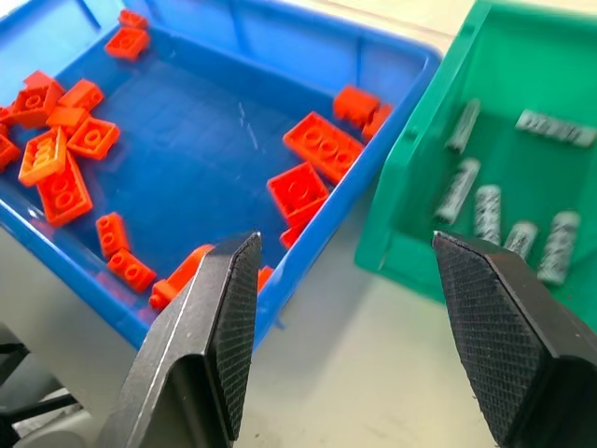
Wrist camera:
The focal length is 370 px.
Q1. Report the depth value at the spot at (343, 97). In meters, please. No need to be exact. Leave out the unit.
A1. 0.27

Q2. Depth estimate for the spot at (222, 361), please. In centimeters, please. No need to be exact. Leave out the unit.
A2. 6

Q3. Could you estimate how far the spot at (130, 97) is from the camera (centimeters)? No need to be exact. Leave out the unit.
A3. 32

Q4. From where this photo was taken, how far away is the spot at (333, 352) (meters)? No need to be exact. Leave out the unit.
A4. 0.21

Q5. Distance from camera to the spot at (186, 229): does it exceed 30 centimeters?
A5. Nope.

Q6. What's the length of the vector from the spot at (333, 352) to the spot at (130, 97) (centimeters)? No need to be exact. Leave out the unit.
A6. 27

